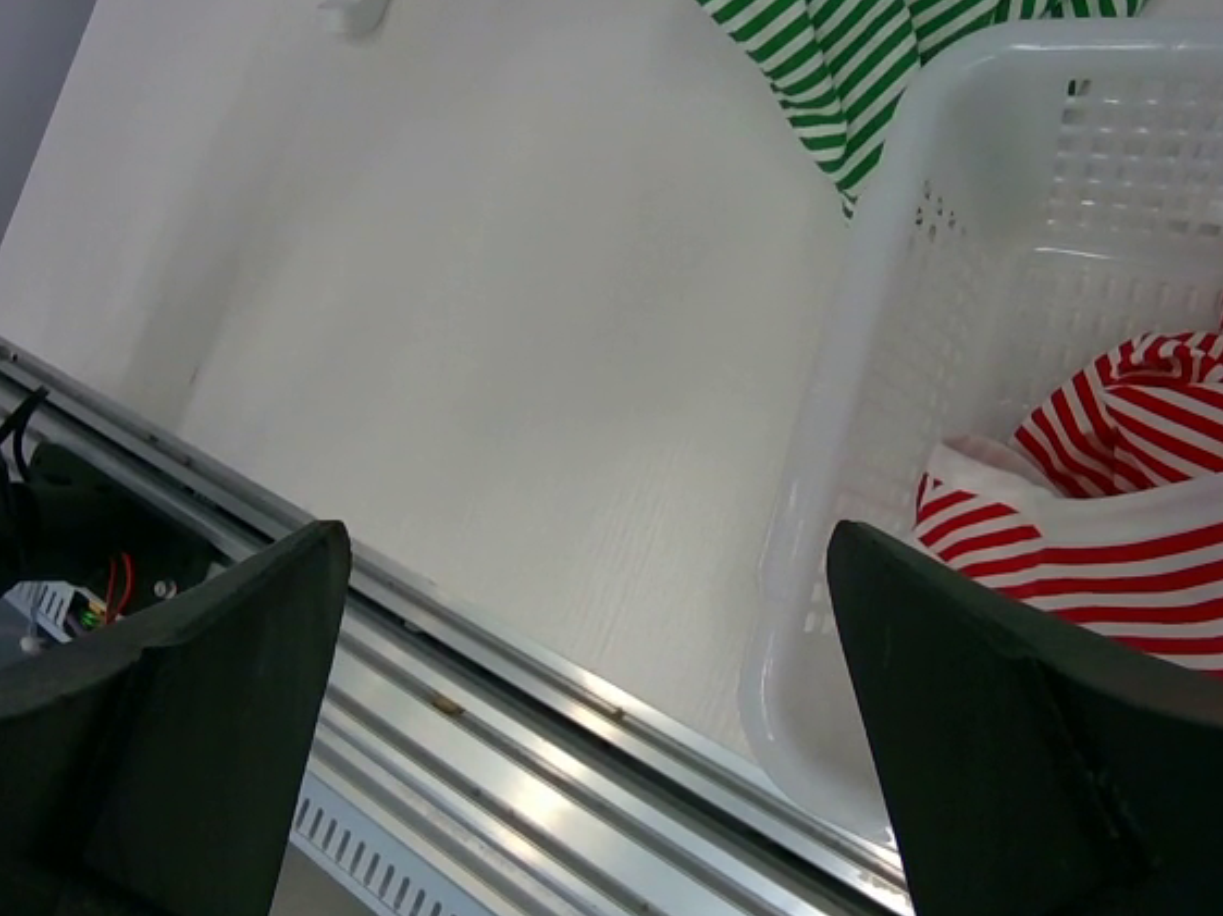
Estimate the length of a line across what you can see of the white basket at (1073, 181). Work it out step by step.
Actual size ~ 25.0 cm
Opposite edges: (742, 705), (1188, 22)
Apparent size = sqrt((1188 - 742)**2 + (705 - 22)**2) = 816 px
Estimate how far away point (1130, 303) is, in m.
0.339
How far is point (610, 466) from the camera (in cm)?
42.9
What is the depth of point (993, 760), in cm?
8.9
